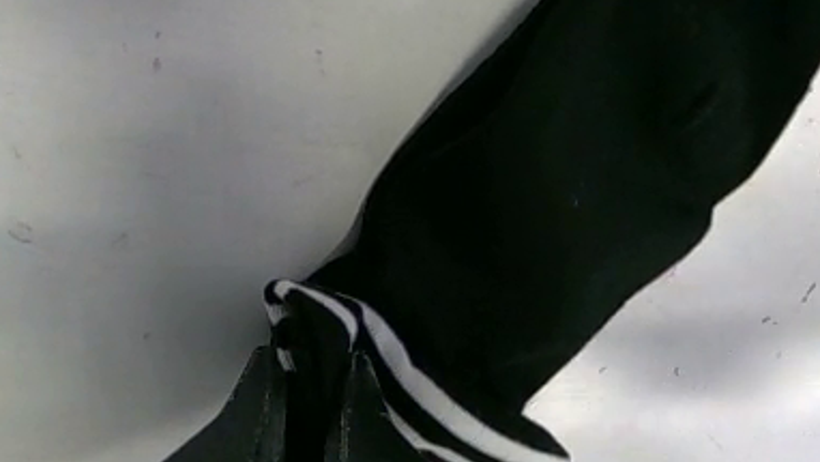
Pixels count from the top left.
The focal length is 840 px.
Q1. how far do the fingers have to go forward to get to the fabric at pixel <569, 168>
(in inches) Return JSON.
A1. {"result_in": 1.3}

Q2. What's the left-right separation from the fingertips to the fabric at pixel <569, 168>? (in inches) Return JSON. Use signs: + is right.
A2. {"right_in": 1.8}

